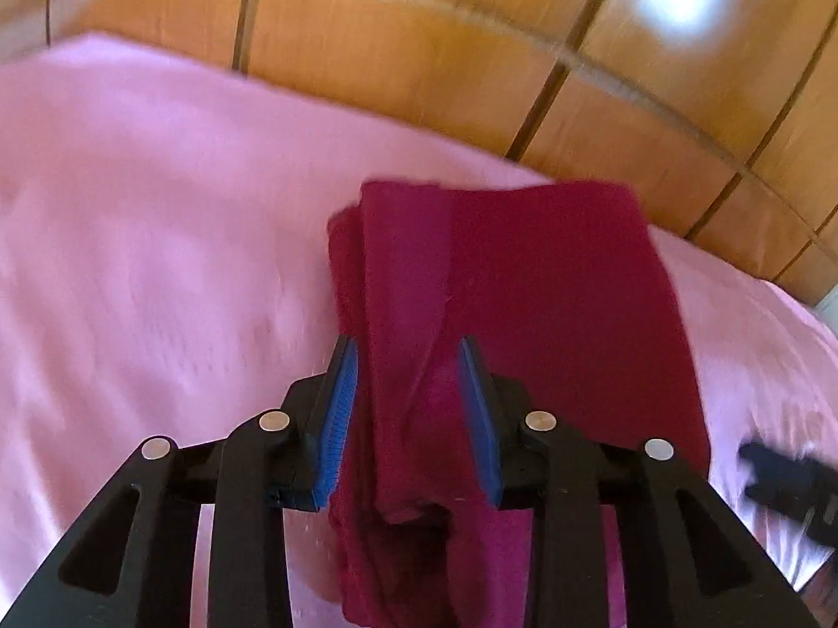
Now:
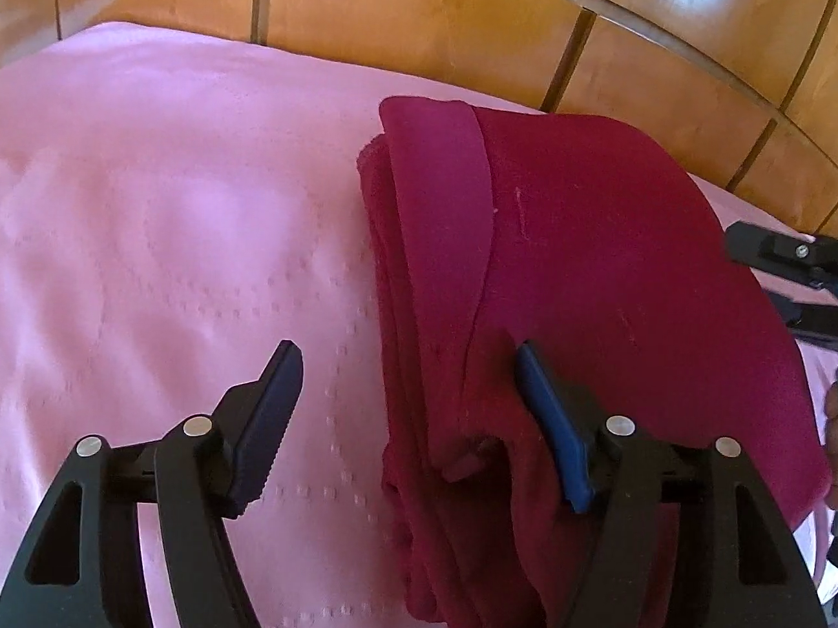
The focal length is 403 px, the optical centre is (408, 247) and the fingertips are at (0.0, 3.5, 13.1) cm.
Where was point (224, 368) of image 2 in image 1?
[200, 418]
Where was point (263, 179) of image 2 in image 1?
[236, 234]
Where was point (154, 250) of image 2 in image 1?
[136, 301]
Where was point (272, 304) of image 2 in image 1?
[241, 363]
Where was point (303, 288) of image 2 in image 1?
[267, 349]
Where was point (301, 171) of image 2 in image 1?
[271, 228]
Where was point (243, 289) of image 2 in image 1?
[216, 346]
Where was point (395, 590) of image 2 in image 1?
[334, 599]
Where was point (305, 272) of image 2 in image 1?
[269, 334]
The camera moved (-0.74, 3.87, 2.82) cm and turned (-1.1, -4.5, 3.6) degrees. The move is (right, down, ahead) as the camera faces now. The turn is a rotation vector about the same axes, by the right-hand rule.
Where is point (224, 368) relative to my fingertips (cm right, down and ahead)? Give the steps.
In image 1: (200, 418)
Lens distortion: too large to triangulate
Estimated depth ≈ 16.4 cm
Right of the camera ≈ -8.4 cm
Down from the camera ≈ 5.5 cm
From the fingertips = (right, down, depth) - fingertips = (-8.4, 5.5, 16.4) - (0.0, 3.5, 13.1) = (-8.4, 2.0, 3.3) cm
If I closed now, would that point be between the fingertips? no
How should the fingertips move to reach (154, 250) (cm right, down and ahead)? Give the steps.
In image 1: (136, 301)
Lens distortion: too large to triangulate
Estimated depth ≈ 19.6 cm
Right of the camera ≈ -14.5 cm
Down from the camera ≈ 0.2 cm
From the fingertips = (right, down, depth) - fingertips = (-14.5, 0.2, 19.6) - (0.0, 3.5, 13.1) = (-14.5, -3.3, 6.5) cm
If I closed now, would that point be between the fingertips? no
